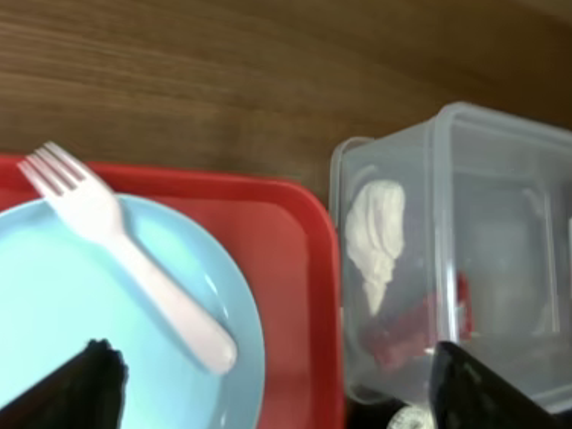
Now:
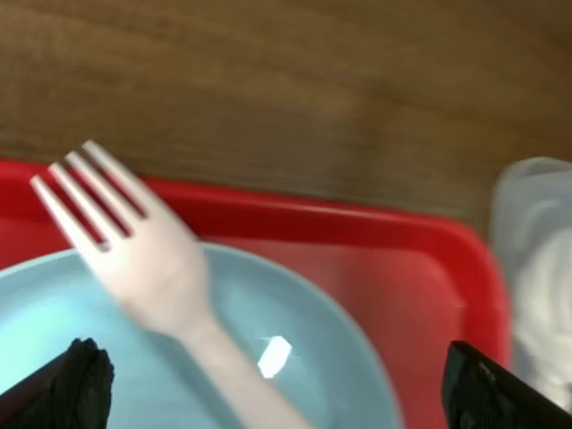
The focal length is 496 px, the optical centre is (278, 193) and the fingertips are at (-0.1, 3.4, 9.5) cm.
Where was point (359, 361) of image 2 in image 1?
[228, 267]
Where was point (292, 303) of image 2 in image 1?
[180, 231]
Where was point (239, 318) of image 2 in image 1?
[144, 238]
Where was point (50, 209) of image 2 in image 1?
[29, 176]
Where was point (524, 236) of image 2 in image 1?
[352, 189]
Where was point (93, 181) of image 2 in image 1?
[51, 162]
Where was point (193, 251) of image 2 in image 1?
[113, 200]
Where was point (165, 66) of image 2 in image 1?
[91, 98]
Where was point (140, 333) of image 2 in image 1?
[82, 246]
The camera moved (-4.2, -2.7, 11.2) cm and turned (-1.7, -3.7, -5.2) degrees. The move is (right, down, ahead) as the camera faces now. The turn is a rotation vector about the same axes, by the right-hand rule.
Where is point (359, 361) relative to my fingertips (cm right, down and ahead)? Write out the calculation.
In image 1: (228, 267)
Lens distortion: small
With the camera's turn undone = (228, 267) rotated by (1.7, 3.7, 5.2) degrees = (255, 248)
Disparity in y = 248 - 361 = -113 px
Pixels from centre = 248 - 193 = 55 px
Depth = (focal length * move down - pixels from centre * move ahead) / disparity = (496 * (-2.7) - 55 * 11.2) / (-113) = (-1339.2 - 616) / (-113) = -1955.2 / (-113) = 17.3 cm
Right of the camera = (x - centre x) * depth / focal length = (359 - 278) * 17.3 / 496 = 2.8 cm
Down from the camera = (y - centre y) * depth / focal length = (361 - 193) * 17.3 / 496 = 5.9 cm
From the fingertips = (right, down, depth) - fingertips = (2.8, 5.9, 17.3) - (-0.1, 3.4, 9.5) = (2.9, 2.5, 7.8) cm
Is that point where the fingertips would close? no
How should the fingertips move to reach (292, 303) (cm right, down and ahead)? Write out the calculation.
In image 1: (180, 231)
Lens distortion: small
With the camera's turn undone = (180, 231) rotated by (1.7, 3.7, 5.2) degrees = (211, 208)
Disparity in y = 208 - 303 = -95 px
Pixels from centre = 208 - 193 = 15 px
Depth = (focal length * move down - pixels from centre * move ahead) / disparity = (496 * (-2.7) - 15 * 11.2) / (-95) = (-1339.2 - 168) / (-95) = -1507.2 / (-95) = 15.9 cm
Right of the camera = (x - centre x) * depth / focal length = (292 - 278) * 15.9 / 496 = 0.4 cm
Down from the camera = (y - centre y) * depth / focal length = (303 - 193) * 15.9 / 496 = 3.5 cm
From the fingertips = (right, down, depth) - fingertips = (0.4, 3.5, 15.9) - (-0.1, 3.4, 9.5) = (0.5, 0.1, 6.4) cm
Is that point where the fingertips would close? no
